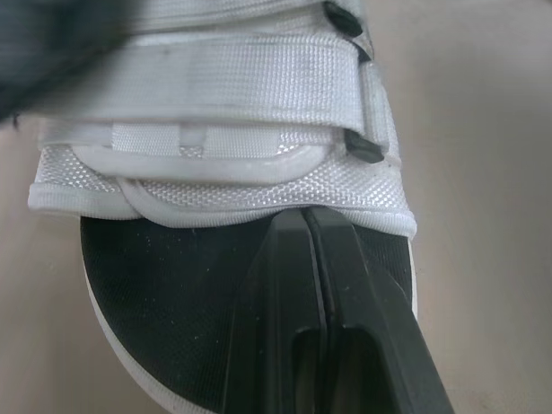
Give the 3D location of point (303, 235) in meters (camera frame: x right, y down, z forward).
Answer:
(0.006, 0.006, 0.074)

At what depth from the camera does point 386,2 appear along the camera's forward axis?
197mm

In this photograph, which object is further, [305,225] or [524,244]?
[524,244]

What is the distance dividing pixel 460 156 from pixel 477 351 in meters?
0.070

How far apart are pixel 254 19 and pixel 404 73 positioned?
0.094 m

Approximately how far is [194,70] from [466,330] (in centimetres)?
10.2

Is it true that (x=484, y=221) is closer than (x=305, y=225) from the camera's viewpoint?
No

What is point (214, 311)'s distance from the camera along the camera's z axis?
0.088m

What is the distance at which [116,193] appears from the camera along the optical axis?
100 millimetres

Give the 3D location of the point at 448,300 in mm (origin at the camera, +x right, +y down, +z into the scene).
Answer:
(50, 27, 103)

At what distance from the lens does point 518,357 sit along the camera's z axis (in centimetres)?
9.3

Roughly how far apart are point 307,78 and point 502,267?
0.268ft

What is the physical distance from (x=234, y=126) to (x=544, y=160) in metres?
0.116

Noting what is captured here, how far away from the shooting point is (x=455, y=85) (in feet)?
0.502

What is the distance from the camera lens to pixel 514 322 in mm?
98

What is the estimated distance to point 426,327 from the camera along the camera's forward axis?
0.323 feet

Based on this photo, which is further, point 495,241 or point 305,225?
point 495,241

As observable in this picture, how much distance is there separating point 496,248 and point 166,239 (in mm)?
100

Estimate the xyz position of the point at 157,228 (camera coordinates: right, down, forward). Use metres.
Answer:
(-0.033, 0.006, 0.098)

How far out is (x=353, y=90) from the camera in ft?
0.294

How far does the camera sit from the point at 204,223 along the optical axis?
0.309 ft
